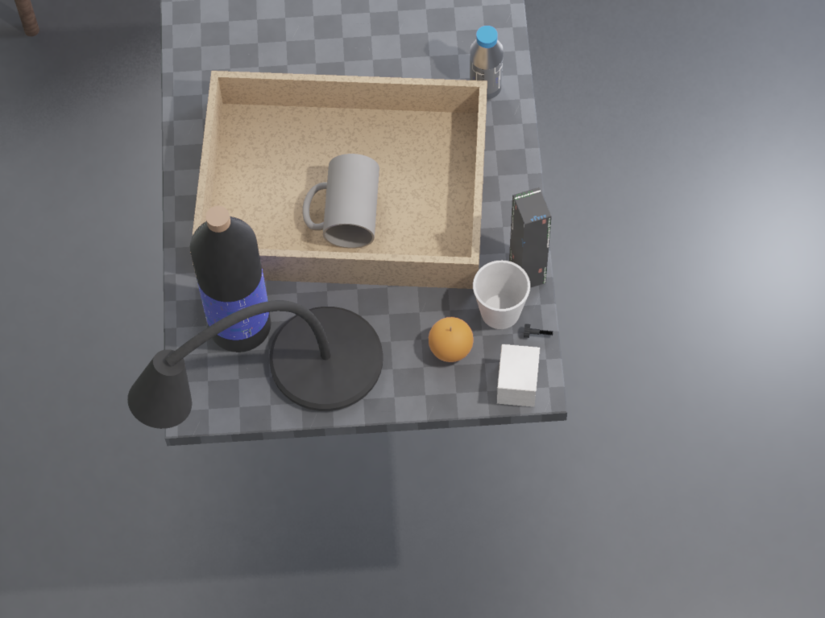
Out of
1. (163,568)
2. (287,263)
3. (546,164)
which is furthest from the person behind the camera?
(546,164)

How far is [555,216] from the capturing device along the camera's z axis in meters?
3.730

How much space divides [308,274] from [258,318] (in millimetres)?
126

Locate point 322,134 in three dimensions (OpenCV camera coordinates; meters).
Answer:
(-0.132, -0.256, 3.064)

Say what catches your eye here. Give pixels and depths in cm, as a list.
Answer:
- mug [347,201]: 292.9 cm
- bottle [230,278]: 271.2 cm

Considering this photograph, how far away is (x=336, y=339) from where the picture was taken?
289.7cm

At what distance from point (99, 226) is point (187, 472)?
1.670 feet

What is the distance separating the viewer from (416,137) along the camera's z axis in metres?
3.060

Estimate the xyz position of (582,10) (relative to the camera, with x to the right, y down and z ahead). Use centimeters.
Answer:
(31.9, -56.1, 392.8)

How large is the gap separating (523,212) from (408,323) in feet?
0.850

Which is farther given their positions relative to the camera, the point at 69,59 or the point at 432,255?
the point at 69,59

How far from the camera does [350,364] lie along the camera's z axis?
2880mm

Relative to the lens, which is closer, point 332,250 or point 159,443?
point 332,250

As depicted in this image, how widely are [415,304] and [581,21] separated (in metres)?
1.157

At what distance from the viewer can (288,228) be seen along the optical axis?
2.995 meters

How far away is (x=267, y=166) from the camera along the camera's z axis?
304.2 centimetres

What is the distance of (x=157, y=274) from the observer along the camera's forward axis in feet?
12.112

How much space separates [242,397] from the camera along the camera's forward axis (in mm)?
2880
